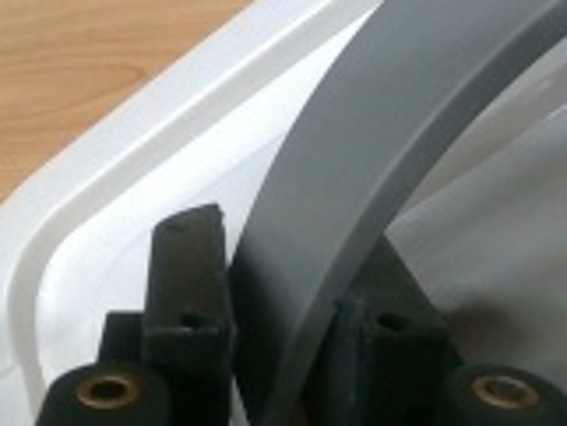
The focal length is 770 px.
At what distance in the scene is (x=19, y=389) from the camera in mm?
135

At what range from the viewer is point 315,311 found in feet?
0.261

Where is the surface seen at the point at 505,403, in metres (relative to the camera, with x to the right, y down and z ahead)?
(0.020, 0.017, 0.072)

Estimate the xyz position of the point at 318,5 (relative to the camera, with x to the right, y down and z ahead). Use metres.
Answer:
(0.006, -0.041, 0.156)

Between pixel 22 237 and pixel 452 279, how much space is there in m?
0.085

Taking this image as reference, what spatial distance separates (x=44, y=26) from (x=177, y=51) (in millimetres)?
58

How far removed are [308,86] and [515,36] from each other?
89 millimetres

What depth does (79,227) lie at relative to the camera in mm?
153

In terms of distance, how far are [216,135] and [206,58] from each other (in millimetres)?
19

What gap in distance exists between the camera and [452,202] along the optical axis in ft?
0.439

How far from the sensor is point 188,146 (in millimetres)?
155

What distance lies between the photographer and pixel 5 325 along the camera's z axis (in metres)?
0.144

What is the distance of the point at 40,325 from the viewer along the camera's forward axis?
5.69 inches

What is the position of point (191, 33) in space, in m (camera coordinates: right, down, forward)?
(-0.023, -0.044, 0.189)

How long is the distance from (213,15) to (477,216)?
0.091 meters

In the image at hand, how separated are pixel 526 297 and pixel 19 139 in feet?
0.439

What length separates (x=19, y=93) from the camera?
0.207 m

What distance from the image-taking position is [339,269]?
77mm
